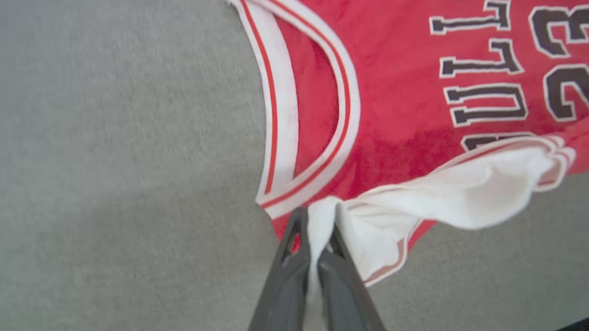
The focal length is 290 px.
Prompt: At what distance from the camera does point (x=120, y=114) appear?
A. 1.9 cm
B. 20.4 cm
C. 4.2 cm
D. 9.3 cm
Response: B

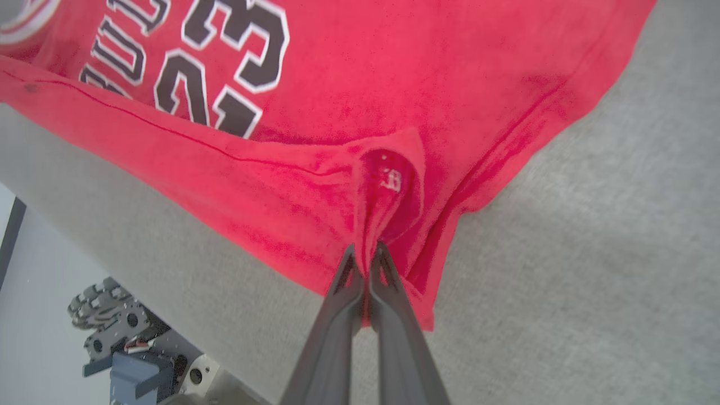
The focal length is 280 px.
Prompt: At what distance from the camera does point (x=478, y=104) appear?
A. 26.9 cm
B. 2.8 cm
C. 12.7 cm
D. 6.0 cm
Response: C

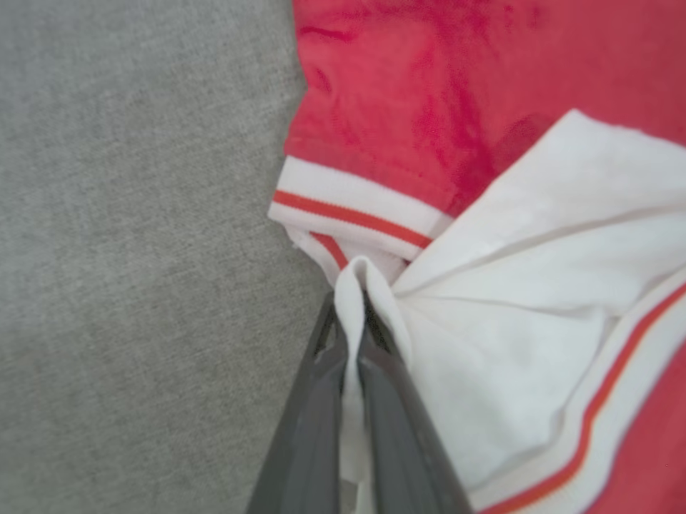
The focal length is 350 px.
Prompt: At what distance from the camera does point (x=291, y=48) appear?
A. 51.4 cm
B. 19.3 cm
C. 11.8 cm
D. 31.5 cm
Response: C

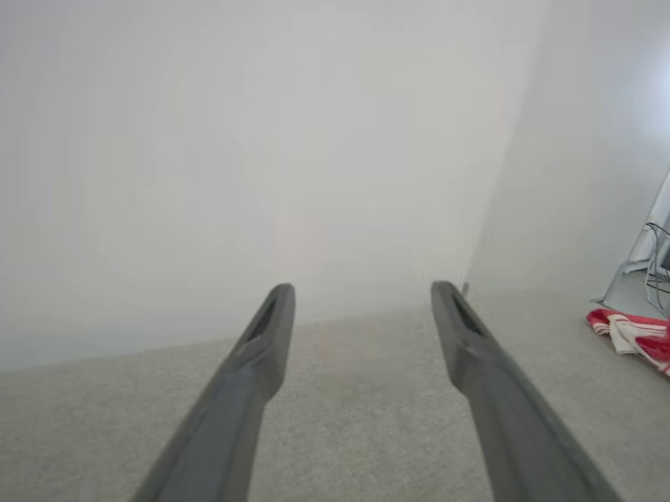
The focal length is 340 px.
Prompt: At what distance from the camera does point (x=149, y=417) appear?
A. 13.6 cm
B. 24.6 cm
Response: B

